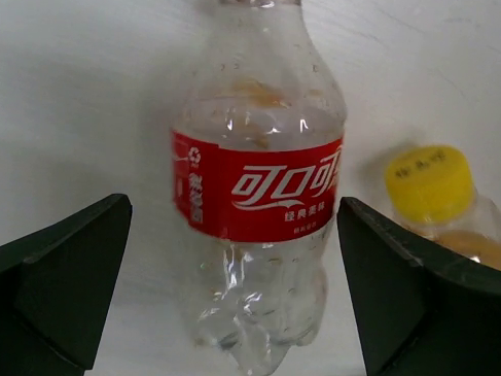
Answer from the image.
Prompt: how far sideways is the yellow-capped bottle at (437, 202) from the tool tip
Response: 0.079 meters right

